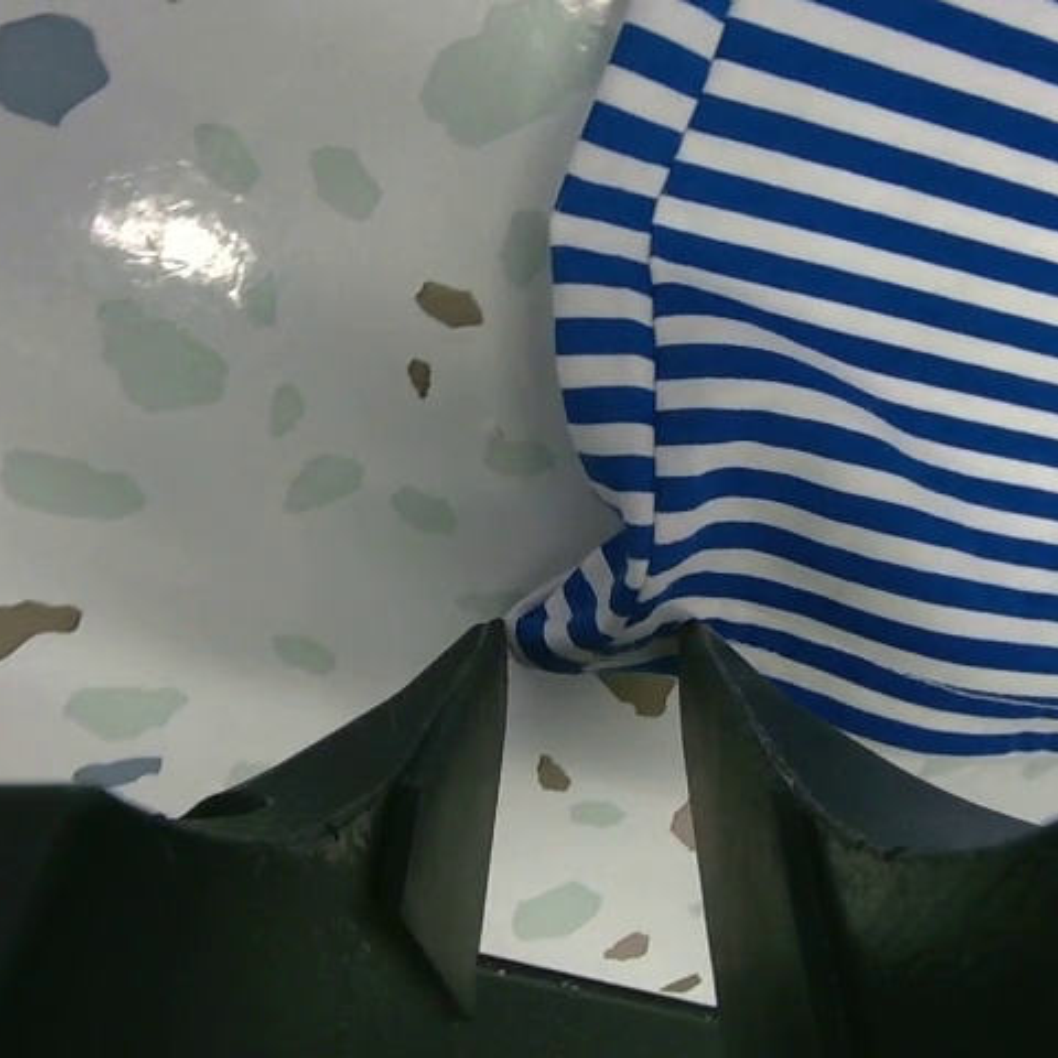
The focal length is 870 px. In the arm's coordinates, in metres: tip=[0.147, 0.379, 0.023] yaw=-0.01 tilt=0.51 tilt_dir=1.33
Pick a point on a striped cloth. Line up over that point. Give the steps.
Striped cloth: pixel (922, 274)
Where the gripper would land: (591, 647)
Gap right in the image ≈ 0.054 m
Gap up in the image ≈ 0.061 m
Image right, in the arm's axes = (cos(yaw), sin(yaw)) = (cos(-0.01), sin(-0.01)) = (1.000, -0.010)
Image up, in the arm's axes = (-sin(yaw), cos(yaw)) = (0.010, 1.000)
Move = gap right × image right + gap up × image up = 0.054 × (1.000, -0.010) + 0.061 × (0.010, 1.000) = (0.055, 0.060) m
Goal = tip + move = (0.147, 0.379) + (0.055, 0.060) = (0.202, 0.439) m
Distance to move = √(0.055² + 0.060²) = 0.081 m
Lined up before the move (within 0.02 m)? 0.081 ≥ 0.02, so no
